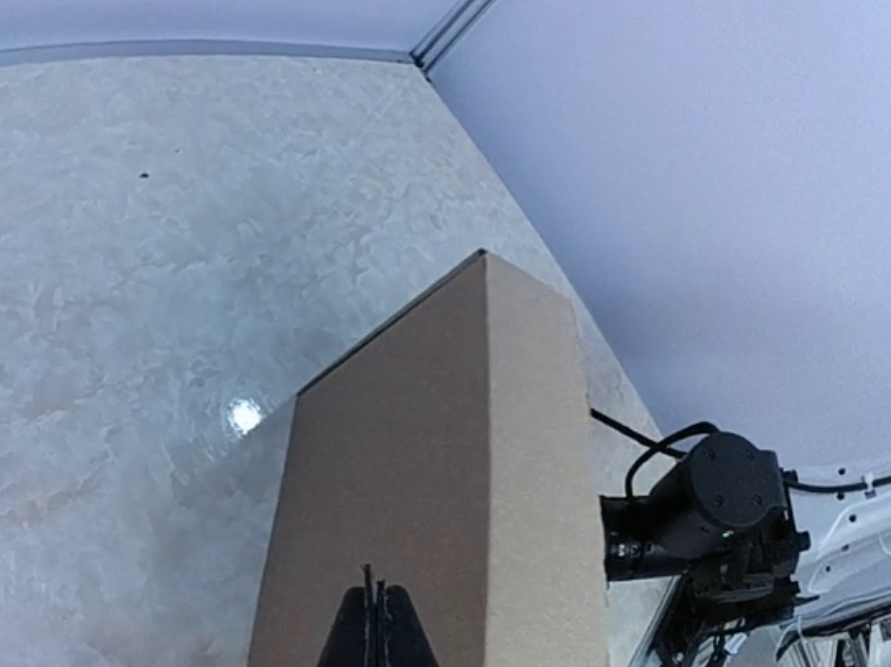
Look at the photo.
can u tell if the cardboard box seen at (437, 466) is left or right of gripper -> right
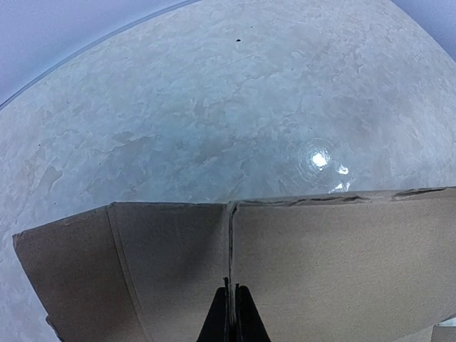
can u tell if the cardboard seen at (353, 267) is left or right of gripper -> right
